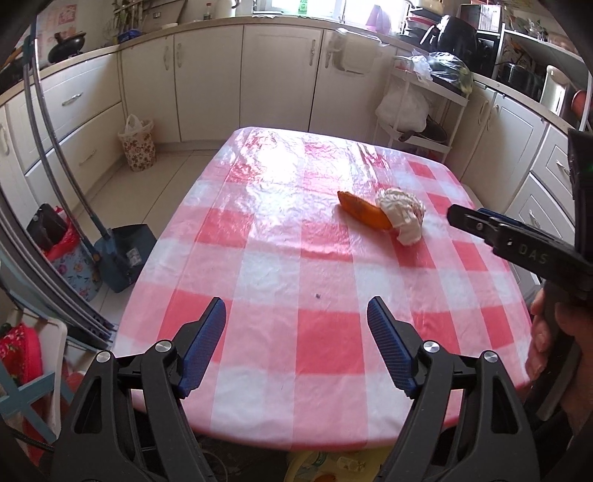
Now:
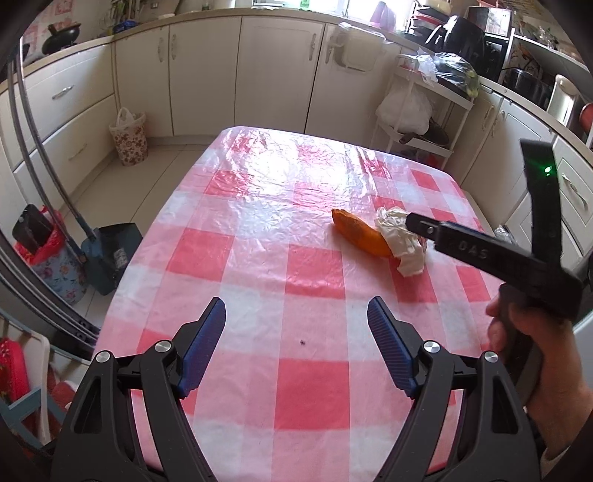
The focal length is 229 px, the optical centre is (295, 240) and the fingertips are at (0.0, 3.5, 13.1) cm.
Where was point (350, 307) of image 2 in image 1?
[357, 269]
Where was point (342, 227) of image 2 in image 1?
[347, 205]
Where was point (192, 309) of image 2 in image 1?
[220, 271]
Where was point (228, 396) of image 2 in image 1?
[253, 343]
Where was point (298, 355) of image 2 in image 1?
[315, 306]
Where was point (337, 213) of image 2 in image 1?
[342, 194]
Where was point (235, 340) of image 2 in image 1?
[259, 294]
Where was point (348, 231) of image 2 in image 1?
[352, 208]
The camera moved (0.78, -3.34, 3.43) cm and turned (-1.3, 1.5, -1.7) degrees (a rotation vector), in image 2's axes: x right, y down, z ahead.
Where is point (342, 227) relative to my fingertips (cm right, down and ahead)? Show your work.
Match in image 1: (347, 205)
Lens distortion: small
With the camera's turn undone = (347, 205) rotated by (1.3, -1.5, 1.7) degrees = (342, 201)
Shift in y = 201 − 227 = -26 px
Pixels from centre = 201 − 240 = -39 px
Depth = (focal length × move down − pixels from centre × move ahead) / shift = (229 × (-3.34) − (-39) × 3.43) / (-26) = (-764.86 − (-133.77)) / (-26) = -631.09 / (-26) = 24.3 cm
Right of the camera ≈ 5.1 cm
Down from the camera ≈ -1.5 cm
Offset = (right, down, depth) − fingertips = (5.1, -1.5, 24.3) − (0.0, 3.5, 13.1) = (5.1, -5.0, 11.2) cm
Between the fingers? no
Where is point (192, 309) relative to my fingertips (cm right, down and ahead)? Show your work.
Match in image 1: (220, 271)
Lens distortion: too large to triangulate
Estimated depth ≈ 16.3 cm
Right of the camera ≈ -8.1 cm
Down from the camera ≈ 5.5 cm
Offset = (right, down, depth) − fingertips = (-8.1, 5.5, 16.3) − (0.0, 3.5, 13.1) = (-8.1, 2.0, 3.2) cm
Between the fingers? no
